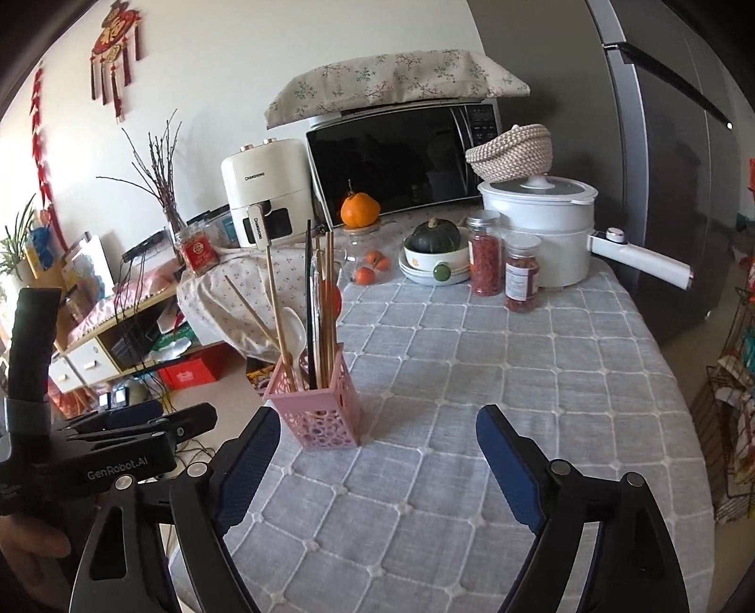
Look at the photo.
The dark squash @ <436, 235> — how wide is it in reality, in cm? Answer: 9.7 centimetres
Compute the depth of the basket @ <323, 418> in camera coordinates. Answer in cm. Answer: 28.4 centimetres
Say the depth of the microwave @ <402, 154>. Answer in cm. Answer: 56.8 centimetres
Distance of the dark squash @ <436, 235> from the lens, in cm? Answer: 52.8 centimetres
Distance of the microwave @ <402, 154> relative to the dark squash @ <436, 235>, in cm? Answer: 22.7 centimetres
